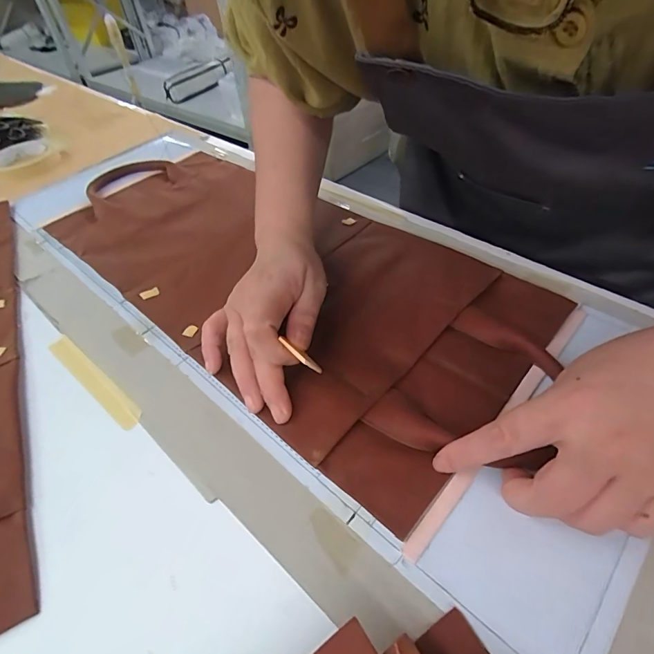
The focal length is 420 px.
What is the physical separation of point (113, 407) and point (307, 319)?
0.159 m

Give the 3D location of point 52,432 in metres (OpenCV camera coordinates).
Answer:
(-0.197, 0.076, 0.300)

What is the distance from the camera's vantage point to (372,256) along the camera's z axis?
39.3 centimetres

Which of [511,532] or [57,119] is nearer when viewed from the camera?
[511,532]

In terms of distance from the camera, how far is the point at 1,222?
0.517 meters

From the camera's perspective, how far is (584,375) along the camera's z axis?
22.0 centimetres

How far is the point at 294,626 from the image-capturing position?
20.9cm

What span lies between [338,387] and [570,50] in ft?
0.726

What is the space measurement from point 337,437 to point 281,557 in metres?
0.075

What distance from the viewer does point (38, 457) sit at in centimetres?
28.3

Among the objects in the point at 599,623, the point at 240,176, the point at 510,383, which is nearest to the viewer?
the point at 599,623

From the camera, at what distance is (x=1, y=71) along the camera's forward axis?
1.153 meters

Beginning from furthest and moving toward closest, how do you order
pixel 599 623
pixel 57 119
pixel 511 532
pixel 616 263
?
pixel 57 119 → pixel 616 263 → pixel 511 532 → pixel 599 623

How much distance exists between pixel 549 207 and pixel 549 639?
320 millimetres

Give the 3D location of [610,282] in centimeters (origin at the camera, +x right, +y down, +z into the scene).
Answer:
(29.7, -4.7, 43.7)

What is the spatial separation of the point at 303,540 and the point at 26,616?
151 mm

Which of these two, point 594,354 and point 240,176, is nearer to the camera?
point 594,354

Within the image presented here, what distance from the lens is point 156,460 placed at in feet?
0.907

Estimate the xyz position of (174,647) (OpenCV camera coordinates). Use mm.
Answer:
(-76, 159, 207)

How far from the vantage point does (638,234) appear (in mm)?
387

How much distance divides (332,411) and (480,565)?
121mm

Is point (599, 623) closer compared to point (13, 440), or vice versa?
point (599, 623)

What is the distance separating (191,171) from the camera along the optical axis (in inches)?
21.82
